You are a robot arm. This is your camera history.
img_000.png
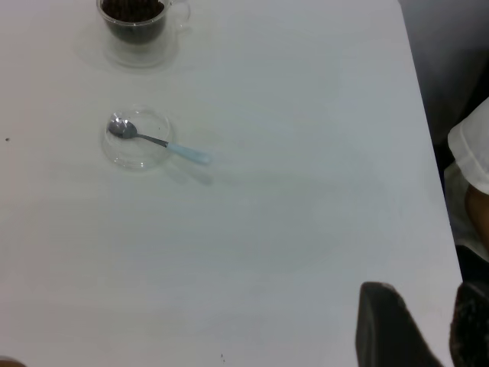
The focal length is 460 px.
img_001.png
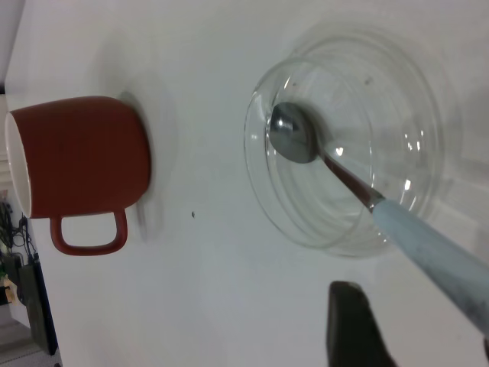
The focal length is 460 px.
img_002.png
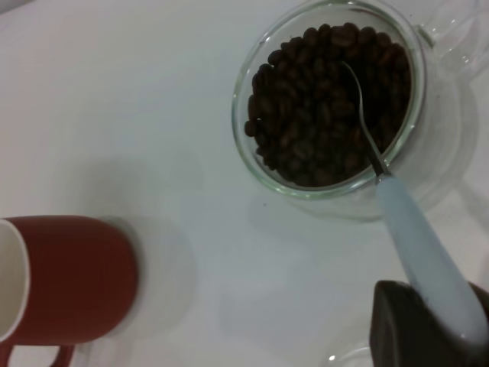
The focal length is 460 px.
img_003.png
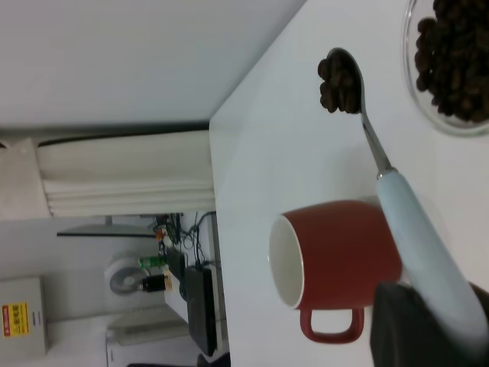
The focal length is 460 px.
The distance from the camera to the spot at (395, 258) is 37 cm.
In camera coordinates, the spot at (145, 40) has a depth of 60 cm.
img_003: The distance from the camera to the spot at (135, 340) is 280 cm.
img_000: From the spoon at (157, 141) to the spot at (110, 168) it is 6 cm.
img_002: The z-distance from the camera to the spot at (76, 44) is 44 cm.
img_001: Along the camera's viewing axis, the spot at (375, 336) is 10 cm out.
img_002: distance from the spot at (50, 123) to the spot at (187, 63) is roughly 17 cm
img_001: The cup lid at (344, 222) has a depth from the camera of 20 cm.
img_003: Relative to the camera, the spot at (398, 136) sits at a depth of 37 cm.
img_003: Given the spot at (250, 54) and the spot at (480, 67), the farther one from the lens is the spot at (250, 54).
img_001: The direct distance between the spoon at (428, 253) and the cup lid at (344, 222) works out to 8 cm.
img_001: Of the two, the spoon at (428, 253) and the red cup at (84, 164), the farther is the red cup.
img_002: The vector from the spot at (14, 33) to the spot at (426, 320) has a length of 54 cm.
